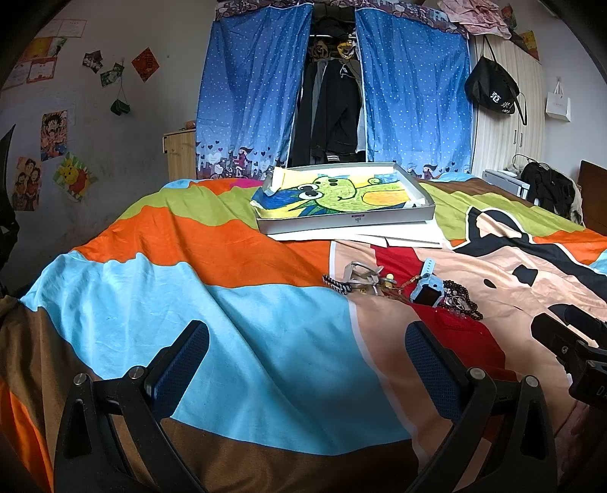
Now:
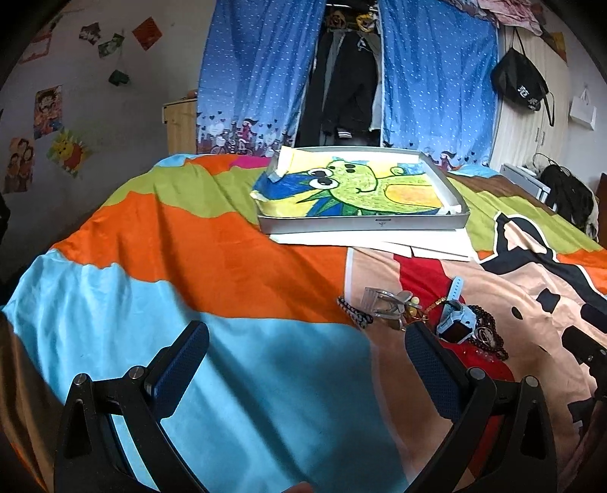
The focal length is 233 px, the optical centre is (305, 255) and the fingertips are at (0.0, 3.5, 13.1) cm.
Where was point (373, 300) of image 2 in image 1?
[350, 272]
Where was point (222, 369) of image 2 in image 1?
[229, 318]
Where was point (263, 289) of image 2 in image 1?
[262, 268]
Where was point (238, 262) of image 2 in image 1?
[242, 254]
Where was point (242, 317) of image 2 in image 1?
[246, 286]
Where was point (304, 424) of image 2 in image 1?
[296, 357]
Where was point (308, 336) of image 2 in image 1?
[298, 296]
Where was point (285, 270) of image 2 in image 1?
[281, 256]
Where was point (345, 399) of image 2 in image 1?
[330, 341]
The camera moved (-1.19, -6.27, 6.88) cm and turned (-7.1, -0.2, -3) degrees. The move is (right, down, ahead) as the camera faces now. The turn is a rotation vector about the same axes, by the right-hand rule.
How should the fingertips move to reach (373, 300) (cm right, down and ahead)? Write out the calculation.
Match in image 1: (350, 272)
Lens distortion: small
Corrected for the turn = (350, 272) rotated by (7.1, 0.2, 3) degrees = (351, 245)
Shift in y = 245 − 300 = -55 px
Pixels from centre = 245 − 255 = -10 px
Depth = (focal length × move down − pixels from centre × move ahead) / shift = (233 × (-6.27) − (-10) × 6.88) / (-55) = (-1460.91 − (-68.8)) / (-55) = -1392.11 / (-55) = 25.3 cm
Right of the camera ≈ 7.7 cm
Down from the camera ≈ 5.1 cm
Offset = (right, down, depth) − fingertips = (7.7, 5.1, 25.3) − (0.0, 3.5, 13.1) = (7.7, 1.6, 12.2) cm
Is that point where the fingertips would close? no
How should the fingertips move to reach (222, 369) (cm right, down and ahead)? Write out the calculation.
Match in image 1: (229, 318)
Lens distortion: too large to triangulate
Depth by eye ≈ 17.1 cm
Right of the camera ≈ -7.0 cm
Down from the camera ≈ 9.6 cm
Offset = (right, down, depth) − fingertips = (-7.0, 9.6, 17.1) − (0.0, 3.5, 13.1) = (-7.0, 6.1, 4.0) cm
Is that point where the fingertips would close? no
